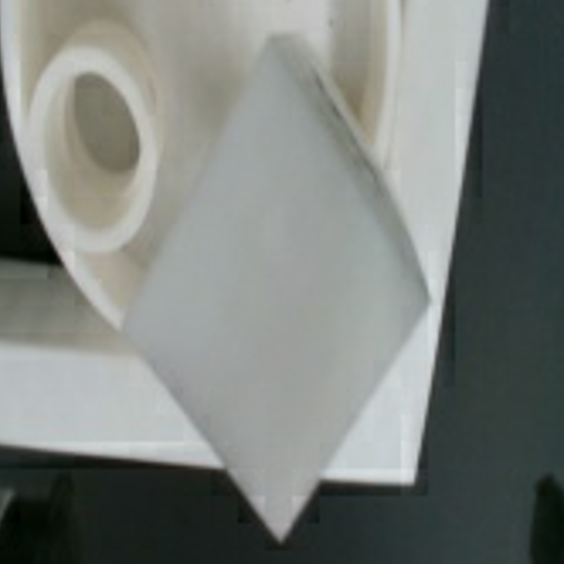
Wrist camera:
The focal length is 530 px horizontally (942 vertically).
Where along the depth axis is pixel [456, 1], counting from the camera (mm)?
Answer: About 136 millimeters
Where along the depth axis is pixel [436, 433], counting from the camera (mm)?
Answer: About 206 millimeters
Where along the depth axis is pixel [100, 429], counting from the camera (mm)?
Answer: About 163 millimeters
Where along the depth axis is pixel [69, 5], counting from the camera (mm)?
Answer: About 151 millimeters
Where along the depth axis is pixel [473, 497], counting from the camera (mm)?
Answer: About 215 millimeters
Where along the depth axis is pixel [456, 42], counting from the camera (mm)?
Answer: About 138 millimeters
